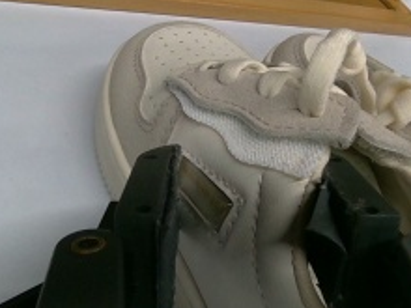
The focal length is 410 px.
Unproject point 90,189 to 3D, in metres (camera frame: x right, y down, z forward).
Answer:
(-0.040, 0.012, 0.142)

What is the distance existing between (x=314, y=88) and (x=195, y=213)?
0.04 meters

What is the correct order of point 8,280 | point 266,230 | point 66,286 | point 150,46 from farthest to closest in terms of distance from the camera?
1. point 150,46
2. point 8,280
3. point 266,230
4. point 66,286

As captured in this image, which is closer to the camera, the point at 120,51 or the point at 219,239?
the point at 219,239

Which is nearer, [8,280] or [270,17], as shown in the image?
[8,280]

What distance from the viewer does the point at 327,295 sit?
7.9cm

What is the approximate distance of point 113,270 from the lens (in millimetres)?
62

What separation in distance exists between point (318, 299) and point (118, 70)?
0.332ft

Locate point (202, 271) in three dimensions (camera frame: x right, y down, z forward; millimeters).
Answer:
(-1, 28, 97)

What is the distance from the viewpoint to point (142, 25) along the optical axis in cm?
21.6

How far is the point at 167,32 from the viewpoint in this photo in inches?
6.00

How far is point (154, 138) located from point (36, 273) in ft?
0.17

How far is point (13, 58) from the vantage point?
0.17m

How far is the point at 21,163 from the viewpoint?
0.457ft

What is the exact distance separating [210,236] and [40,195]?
69mm

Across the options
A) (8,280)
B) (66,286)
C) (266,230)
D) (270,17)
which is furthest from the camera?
(270,17)

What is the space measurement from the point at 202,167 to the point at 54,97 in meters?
0.09

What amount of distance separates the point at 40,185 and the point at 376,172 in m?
0.10

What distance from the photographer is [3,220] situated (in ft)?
0.41

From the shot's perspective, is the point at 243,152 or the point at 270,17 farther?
the point at 270,17

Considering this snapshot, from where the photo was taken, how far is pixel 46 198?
134mm

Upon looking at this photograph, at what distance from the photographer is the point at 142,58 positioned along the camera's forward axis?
5.42 inches

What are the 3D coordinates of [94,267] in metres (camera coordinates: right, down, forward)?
(-0.017, 0.018, 0.062)
